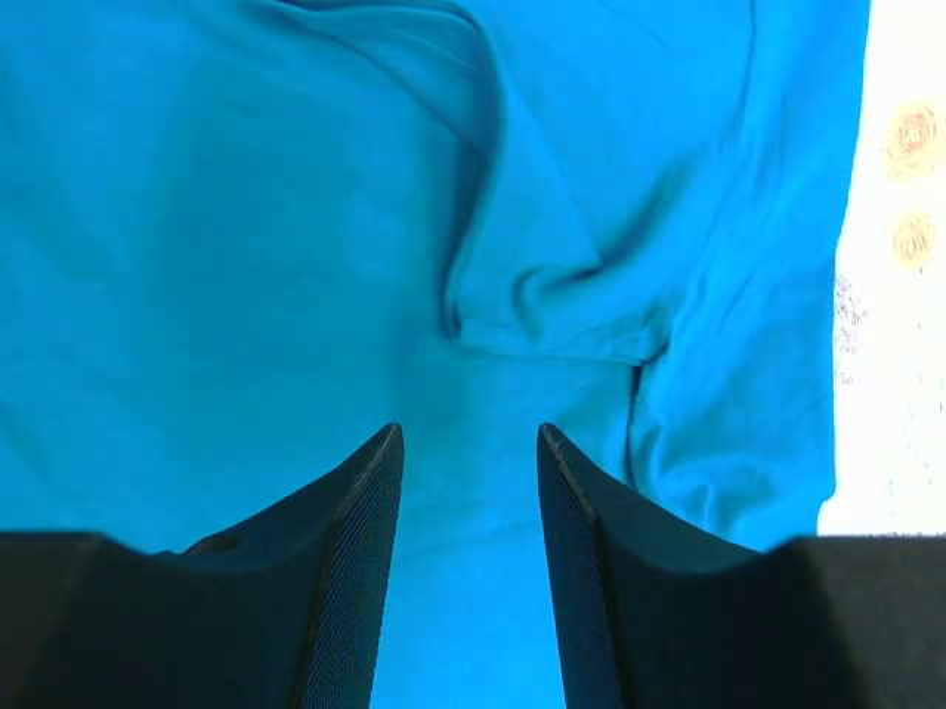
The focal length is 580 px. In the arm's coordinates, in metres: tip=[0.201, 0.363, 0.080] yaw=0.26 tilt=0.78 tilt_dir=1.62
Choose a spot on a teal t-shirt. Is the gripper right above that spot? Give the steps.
Teal t-shirt: pixel (300, 225)
Going straight down, the gripper lands at: (434, 394)
Error right in the image: about -0.045 m
Error up in the image: about 0.059 m
Image right, in the arm's axes = (cos(yaw), sin(yaw)) = (cos(0.26), sin(0.26)) = (0.966, 0.257)
Image up, in the arm's axes = (-sin(yaw), cos(yaw)) = (-0.257, 0.966)
Move = error right * image right + error up * image up = -0.045 * (0.966, 0.257) + 0.059 * (-0.257, 0.966) = (-0.059, 0.045) m
New position = tip + move = (0.201, 0.363) + (-0.059, 0.045) = (0.142, 0.408) m
Distance to move = sqrt((-0.059)^2 + 0.045^2) = 0.074 m
Lined up (within 0.02 m)? 0.074 >= 0.02, so no
